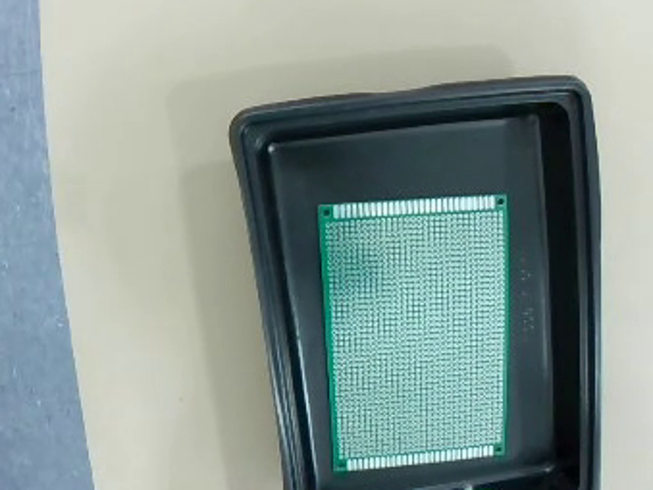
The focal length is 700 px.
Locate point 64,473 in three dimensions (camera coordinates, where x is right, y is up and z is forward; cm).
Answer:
(-49.3, -42.5, 119.5)

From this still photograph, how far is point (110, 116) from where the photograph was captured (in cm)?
27.0

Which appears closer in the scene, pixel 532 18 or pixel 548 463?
pixel 532 18

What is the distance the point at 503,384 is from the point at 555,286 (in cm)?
5.0

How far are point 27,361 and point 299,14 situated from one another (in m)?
1.065

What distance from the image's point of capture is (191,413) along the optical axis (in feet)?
0.962

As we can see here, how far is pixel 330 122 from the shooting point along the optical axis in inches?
10.04

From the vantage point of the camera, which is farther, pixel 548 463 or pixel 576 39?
pixel 548 463

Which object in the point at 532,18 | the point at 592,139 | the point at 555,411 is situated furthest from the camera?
the point at 555,411

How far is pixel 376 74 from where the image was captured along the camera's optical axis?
27.5 centimetres

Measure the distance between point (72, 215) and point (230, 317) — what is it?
0.079 m

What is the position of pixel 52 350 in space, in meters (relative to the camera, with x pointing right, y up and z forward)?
(-0.481, -0.180, 1.150)

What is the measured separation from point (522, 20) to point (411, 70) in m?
0.054

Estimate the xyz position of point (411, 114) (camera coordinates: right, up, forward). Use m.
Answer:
(0.032, 0.049, 0.258)

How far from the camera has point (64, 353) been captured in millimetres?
1153

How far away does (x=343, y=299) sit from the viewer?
28.6 cm

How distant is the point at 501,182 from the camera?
0.283 meters

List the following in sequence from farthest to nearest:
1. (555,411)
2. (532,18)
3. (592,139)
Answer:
(555,411) → (532,18) → (592,139)

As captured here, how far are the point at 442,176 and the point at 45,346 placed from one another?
104.1 cm

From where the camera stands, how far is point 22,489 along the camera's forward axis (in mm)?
1196

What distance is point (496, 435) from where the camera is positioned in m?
0.302

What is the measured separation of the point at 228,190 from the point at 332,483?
0.138 meters

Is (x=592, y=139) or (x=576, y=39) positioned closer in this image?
(x=592, y=139)
